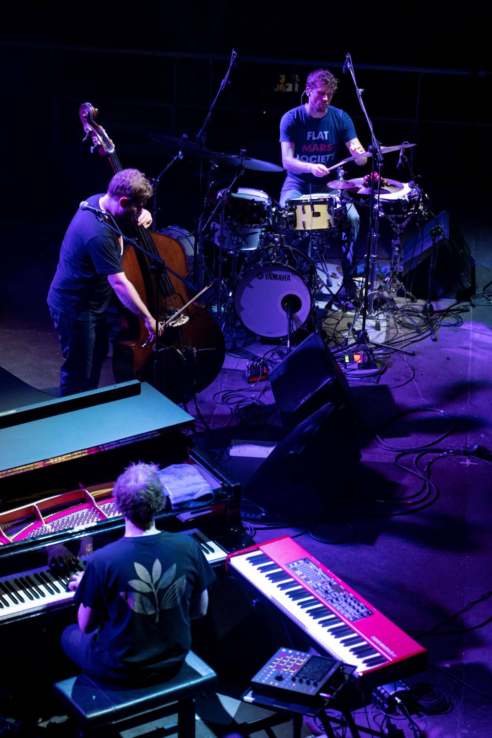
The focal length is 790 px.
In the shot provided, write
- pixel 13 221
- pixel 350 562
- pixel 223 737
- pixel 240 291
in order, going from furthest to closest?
1. pixel 13 221
2. pixel 240 291
3. pixel 350 562
4. pixel 223 737

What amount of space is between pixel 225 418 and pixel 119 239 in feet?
5.98

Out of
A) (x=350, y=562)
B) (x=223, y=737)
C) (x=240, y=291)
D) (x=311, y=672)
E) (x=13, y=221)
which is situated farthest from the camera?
(x=13, y=221)

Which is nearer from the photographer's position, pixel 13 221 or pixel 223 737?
pixel 223 737

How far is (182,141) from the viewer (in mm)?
7148

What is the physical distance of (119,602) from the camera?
2895 millimetres

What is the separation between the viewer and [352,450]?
17.1 ft

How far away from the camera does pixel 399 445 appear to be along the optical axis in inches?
236

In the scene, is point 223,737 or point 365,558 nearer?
point 223,737

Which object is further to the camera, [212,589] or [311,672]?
[212,589]

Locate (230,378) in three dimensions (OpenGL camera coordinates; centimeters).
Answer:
(-14, -8, -701)

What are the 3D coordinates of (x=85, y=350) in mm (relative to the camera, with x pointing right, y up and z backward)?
(-1111, 127, -5473)

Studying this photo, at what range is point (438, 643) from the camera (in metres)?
4.07

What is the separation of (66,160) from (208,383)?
324 inches

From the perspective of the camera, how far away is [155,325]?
5.37m

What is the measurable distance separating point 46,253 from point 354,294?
3.85 meters

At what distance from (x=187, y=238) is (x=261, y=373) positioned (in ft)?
5.83

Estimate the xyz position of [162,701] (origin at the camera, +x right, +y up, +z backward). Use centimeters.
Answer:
(-32, -126, -298)

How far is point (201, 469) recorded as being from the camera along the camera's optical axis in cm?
384

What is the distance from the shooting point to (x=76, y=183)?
1232 centimetres

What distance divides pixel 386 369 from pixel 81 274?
313cm

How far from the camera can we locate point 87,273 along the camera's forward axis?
17.3ft

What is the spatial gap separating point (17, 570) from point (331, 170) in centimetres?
546
